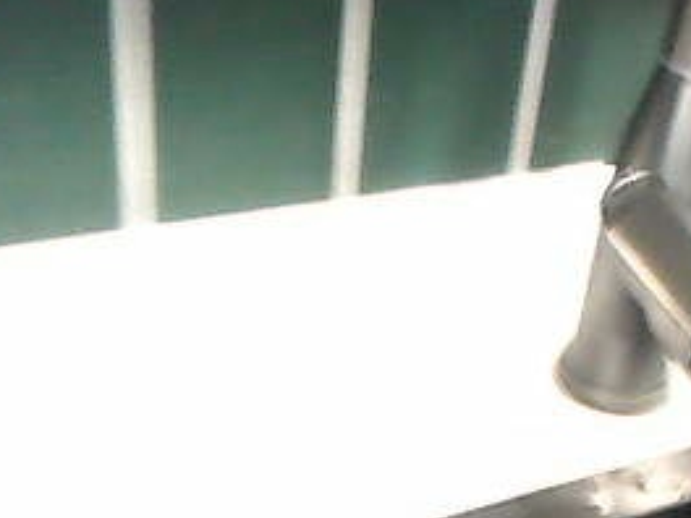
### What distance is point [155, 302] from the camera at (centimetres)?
That's 44.7 centimetres.

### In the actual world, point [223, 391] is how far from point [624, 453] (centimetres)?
About 15.2 centimetres apart.

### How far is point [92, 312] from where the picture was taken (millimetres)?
Roughly 440 millimetres from the viewpoint.

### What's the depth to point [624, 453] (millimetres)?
Approximately 440 millimetres.

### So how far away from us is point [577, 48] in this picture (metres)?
Point [577, 48] sits about 0.469 metres away.

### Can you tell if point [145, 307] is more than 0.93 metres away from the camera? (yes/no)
No.

